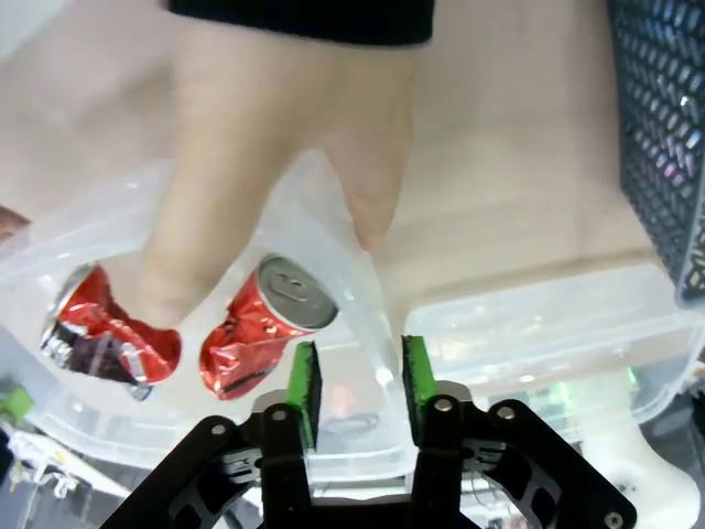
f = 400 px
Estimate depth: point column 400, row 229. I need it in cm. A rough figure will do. about 34 cm
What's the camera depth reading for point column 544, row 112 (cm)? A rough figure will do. about 26 cm
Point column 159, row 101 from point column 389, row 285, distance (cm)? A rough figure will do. about 27 cm
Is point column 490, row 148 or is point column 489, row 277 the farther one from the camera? point column 489, row 277
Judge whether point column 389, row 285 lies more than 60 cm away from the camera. no
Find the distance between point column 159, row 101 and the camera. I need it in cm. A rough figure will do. about 27 cm
